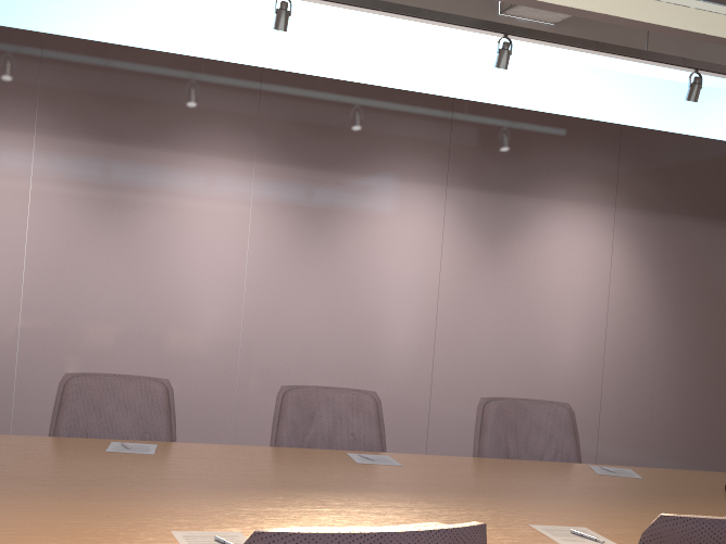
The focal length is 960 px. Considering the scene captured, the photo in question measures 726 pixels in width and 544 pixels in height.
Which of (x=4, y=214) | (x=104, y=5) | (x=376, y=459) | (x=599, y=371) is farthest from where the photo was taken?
(x=599, y=371)

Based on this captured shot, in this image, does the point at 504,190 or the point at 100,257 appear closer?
the point at 100,257

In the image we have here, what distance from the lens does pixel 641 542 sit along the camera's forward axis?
1.93 m

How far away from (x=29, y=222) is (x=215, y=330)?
150 cm

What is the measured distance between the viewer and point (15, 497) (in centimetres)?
241

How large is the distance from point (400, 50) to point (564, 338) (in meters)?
2.68

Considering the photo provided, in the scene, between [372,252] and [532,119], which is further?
[532,119]

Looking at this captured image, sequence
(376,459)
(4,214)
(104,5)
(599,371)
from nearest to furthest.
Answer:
1. (376,459)
2. (4,214)
3. (104,5)
4. (599,371)

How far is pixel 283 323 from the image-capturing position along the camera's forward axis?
278 inches

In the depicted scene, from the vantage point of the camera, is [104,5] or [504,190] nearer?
[104,5]

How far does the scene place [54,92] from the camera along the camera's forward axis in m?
6.47

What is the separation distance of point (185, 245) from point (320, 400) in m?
2.81

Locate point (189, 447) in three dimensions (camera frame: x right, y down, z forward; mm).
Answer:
(-641, 652, 3514)

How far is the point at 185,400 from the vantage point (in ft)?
22.2

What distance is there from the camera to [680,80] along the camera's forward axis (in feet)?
29.1

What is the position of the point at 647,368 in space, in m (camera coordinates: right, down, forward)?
(2.38, 0.82, 8.28)

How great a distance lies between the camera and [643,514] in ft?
9.84

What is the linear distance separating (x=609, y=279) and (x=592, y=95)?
162 centimetres

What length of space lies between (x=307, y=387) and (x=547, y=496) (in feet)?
4.90

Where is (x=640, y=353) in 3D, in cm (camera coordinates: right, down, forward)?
(232, 69, 826)

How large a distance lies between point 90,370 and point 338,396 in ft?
9.25

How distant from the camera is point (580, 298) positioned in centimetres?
805

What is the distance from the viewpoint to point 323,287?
7192mm
